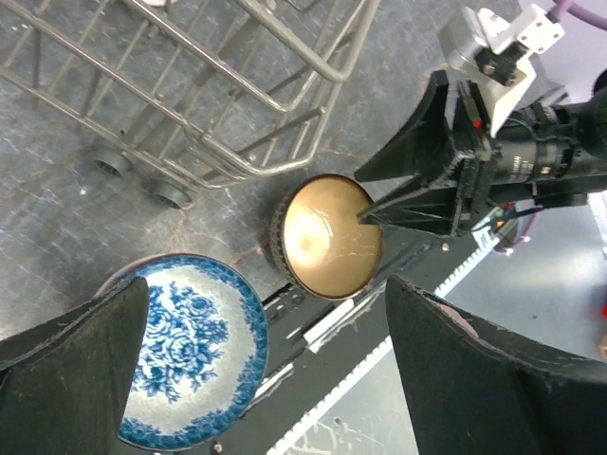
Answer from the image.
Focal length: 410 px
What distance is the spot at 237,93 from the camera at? 384 mm
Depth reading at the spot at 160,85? 350 mm
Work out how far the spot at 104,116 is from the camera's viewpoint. 321 mm
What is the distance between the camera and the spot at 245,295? 279 mm
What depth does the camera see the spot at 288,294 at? 403 mm
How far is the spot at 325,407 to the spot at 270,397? 65 mm
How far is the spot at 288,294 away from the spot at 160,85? 226 mm
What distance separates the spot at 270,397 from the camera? 379 mm
